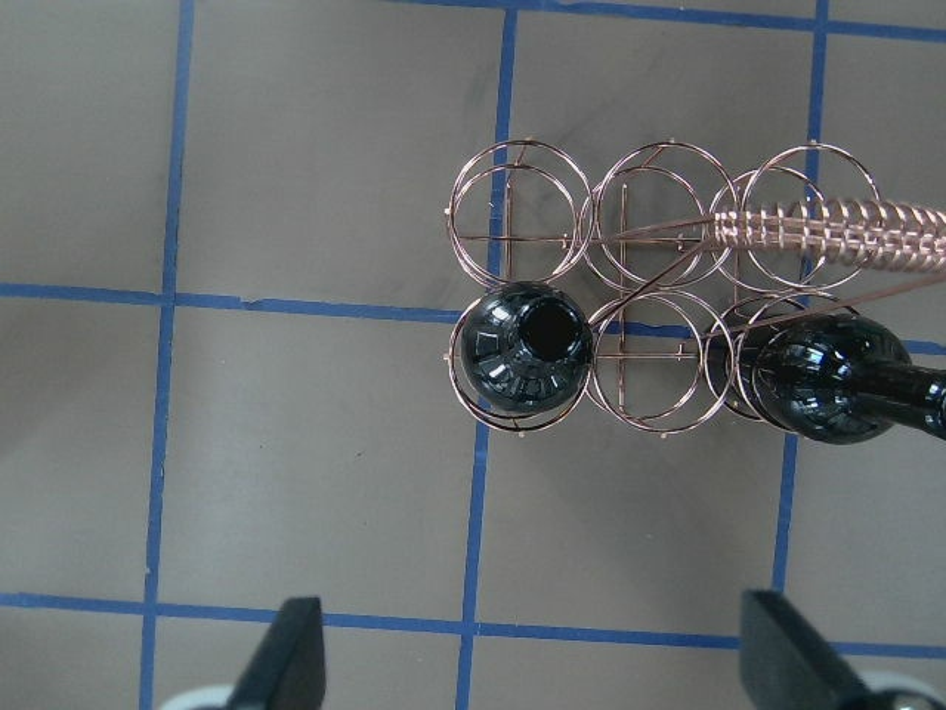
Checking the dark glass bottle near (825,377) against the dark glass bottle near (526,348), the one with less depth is the dark glass bottle near (526,348).
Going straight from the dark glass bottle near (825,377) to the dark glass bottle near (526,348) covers 181 millimetres.
